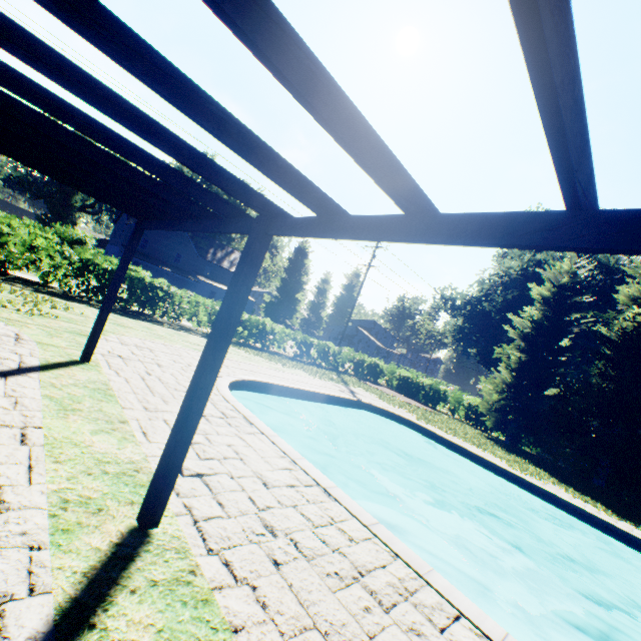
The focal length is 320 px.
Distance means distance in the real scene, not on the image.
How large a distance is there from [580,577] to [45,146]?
15.9 meters

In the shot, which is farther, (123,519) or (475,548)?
(475,548)

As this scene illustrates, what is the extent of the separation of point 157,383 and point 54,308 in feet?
19.3

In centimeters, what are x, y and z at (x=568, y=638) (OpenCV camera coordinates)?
(602, 773, 779)

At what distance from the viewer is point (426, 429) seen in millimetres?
14086

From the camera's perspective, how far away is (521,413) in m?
18.0

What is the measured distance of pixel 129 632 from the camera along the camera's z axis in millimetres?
2027

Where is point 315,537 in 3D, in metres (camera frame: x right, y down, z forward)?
(-0.05, 2.48, 3.67)

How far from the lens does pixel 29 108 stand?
9.75 ft

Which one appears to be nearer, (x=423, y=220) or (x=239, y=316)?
(x=423, y=220)

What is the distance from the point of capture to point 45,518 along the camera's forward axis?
2596mm

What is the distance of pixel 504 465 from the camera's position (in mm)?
12445

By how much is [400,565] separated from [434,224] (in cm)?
394

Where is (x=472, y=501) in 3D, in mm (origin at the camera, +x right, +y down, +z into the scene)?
(5763, 6866, 12172)

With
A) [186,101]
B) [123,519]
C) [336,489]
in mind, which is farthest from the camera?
[336,489]

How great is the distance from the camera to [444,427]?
16.2 m

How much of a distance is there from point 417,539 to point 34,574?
10.8 meters

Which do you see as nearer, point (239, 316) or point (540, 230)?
point (540, 230)

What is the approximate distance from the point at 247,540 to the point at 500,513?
39.1 ft

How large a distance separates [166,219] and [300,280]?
47.6 m

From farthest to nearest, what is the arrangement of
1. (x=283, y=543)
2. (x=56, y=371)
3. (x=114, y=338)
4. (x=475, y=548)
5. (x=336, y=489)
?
(x=475, y=548) > (x=114, y=338) > (x=56, y=371) > (x=336, y=489) > (x=283, y=543)

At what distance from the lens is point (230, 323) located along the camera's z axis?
117 inches

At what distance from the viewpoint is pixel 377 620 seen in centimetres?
284
